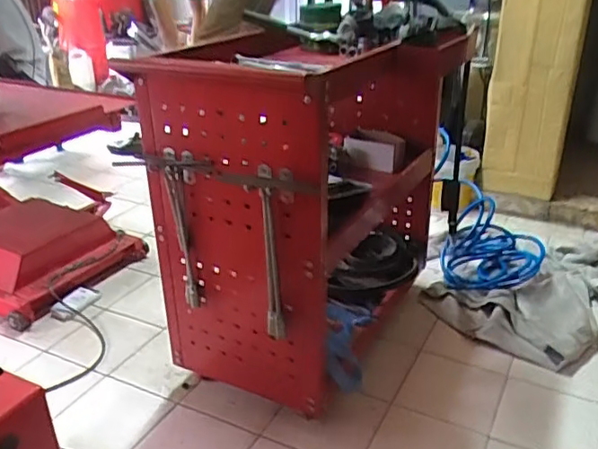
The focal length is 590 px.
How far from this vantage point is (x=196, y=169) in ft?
3.368

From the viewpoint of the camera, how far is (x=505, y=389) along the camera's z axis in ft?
4.359

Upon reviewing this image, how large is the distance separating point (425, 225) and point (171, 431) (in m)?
0.950

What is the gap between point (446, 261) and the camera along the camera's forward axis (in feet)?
6.036

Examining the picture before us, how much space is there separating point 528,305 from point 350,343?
25.73 inches

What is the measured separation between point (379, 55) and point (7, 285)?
1165mm

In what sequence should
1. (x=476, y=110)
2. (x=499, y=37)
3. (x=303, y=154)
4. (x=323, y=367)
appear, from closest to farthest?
(x=303, y=154) < (x=323, y=367) < (x=499, y=37) < (x=476, y=110)

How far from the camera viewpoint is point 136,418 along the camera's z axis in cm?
122.0

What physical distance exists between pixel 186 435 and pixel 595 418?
0.857 meters

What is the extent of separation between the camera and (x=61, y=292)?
165.5 centimetres

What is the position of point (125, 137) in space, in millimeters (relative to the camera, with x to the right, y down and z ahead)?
(-804, -401, 2714)

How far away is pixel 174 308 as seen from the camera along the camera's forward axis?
1240 mm

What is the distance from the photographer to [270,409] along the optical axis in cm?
123.2

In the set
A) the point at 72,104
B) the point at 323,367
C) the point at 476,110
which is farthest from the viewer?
the point at 476,110

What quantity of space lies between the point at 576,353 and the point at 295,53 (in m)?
0.980

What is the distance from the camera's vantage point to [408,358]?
55.94 inches

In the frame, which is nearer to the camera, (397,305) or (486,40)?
(397,305)

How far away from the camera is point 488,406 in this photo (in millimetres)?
1276

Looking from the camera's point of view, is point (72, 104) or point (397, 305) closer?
point (397, 305)

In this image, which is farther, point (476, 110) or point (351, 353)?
point (476, 110)

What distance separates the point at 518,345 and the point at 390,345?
331 mm

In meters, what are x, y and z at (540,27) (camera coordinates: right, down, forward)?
(0.860, -0.703, 2.091)

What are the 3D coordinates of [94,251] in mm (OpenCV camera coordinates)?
(-600, 80, 1723)
